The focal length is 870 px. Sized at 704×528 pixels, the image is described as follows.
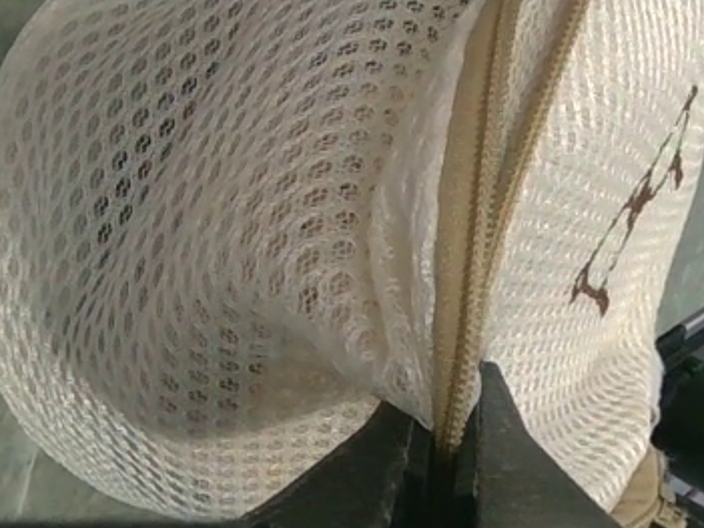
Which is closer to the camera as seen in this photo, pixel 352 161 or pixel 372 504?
pixel 372 504

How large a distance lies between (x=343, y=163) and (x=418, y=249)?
20mm

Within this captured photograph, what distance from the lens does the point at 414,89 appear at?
4.92 inches

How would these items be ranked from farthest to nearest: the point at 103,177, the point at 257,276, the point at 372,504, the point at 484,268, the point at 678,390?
1. the point at 678,390
2. the point at 103,177
3. the point at 257,276
4. the point at 484,268
5. the point at 372,504

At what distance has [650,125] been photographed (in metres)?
0.15

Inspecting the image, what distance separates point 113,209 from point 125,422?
39 mm

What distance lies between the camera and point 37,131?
6.52 inches

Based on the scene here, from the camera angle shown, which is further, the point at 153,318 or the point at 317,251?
the point at 153,318

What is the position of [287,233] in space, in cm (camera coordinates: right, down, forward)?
(-0.9, -0.4, 13.0)

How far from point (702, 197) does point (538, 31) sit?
0.35 meters

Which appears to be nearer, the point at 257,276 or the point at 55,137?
the point at 257,276

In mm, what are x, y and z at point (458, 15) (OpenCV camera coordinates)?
(16, -36, 125)

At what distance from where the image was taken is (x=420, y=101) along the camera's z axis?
0.12 meters

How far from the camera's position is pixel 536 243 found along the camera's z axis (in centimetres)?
14.2

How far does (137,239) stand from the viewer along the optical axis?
0.499 feet

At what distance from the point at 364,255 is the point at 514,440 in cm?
3.6

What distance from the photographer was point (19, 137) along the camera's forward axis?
168 mm

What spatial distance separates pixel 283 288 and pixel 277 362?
0.057 feet

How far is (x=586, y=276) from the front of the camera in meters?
0.16

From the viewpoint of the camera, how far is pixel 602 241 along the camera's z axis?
15.9cm

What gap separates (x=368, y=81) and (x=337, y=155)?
12mm

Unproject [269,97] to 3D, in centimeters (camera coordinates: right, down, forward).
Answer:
(-1.2, -2.6, 13.7)

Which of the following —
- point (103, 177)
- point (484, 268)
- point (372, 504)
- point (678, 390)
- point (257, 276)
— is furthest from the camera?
point (678, 390)
